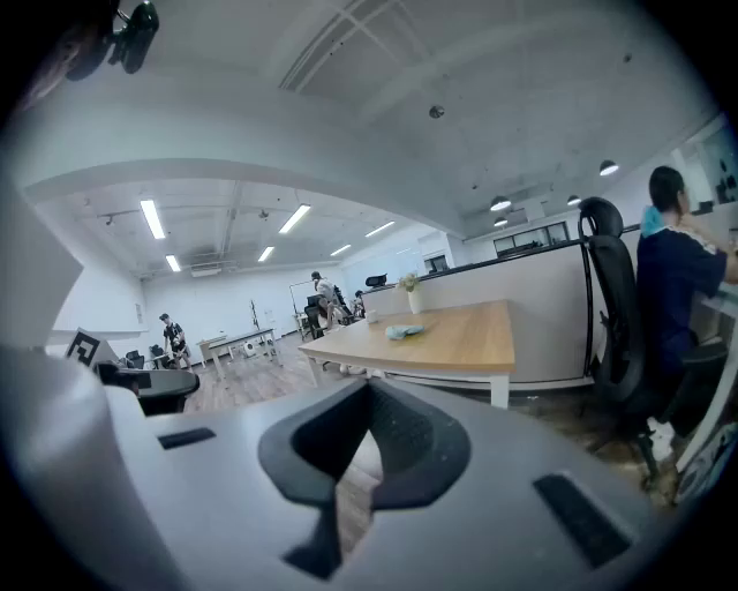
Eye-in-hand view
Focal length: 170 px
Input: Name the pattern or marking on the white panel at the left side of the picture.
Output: A black-and-white square marker
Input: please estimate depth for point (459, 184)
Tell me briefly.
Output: 3.89 meters or so.
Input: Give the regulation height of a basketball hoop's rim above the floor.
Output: 10 feet (about 3.05 m)
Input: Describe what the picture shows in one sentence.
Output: A fisheye view from a gripper shows a bright office or workshop with a wooden-topped table holding a vase of flowers, a person seated at the right, and more people and tables in the background.
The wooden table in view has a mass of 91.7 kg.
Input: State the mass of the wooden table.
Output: The wooden table has a mass of 91.7 kg.
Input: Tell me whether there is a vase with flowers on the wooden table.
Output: Yes, there is.
